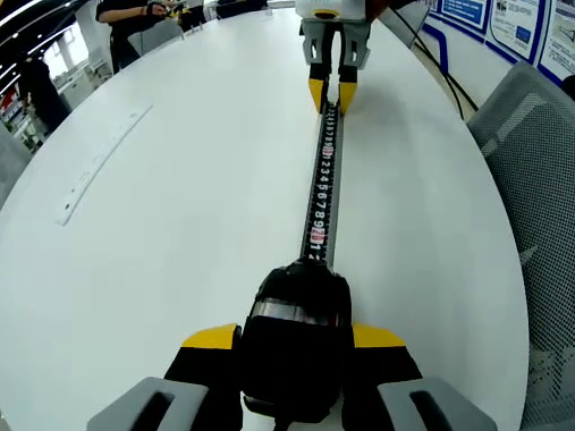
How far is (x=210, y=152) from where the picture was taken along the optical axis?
0.917 feet

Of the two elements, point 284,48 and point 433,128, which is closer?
point 433,128

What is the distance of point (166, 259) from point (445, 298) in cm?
24.4

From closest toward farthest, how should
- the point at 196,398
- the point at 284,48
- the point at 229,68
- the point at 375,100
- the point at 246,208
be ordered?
1. the point at 196,398
2. the point at 246,208
3. the point at 375,100
4. the point at 229,68
5. the point at 284,48

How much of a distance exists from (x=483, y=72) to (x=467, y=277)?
2629 millimetres

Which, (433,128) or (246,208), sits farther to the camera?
(433,128)

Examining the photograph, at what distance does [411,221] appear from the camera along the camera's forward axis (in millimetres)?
197

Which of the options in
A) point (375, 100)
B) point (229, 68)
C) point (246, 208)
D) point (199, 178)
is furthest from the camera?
point (229, 68)

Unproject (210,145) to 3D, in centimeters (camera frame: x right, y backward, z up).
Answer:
(-10.0, -28.8, 8.9)

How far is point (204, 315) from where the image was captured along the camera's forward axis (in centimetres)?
16.8

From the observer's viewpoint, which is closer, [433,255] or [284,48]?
[433,255]

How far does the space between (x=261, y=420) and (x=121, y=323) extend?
0.146 metres

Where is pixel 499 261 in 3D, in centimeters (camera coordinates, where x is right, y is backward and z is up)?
(20.2, -16.0, -4.4)

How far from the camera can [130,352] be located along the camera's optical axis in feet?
0.491

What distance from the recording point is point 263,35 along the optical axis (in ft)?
2.153

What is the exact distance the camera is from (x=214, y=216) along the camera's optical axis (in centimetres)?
22.2

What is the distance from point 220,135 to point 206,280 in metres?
0.197

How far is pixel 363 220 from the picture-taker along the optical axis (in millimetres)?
203

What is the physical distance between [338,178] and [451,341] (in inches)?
7.10

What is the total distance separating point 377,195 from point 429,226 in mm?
59

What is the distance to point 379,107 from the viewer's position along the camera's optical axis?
31.0cm

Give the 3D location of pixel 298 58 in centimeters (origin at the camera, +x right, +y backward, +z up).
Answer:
(2.0, -46.0, 35.6)

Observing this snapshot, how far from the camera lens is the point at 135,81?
575mm
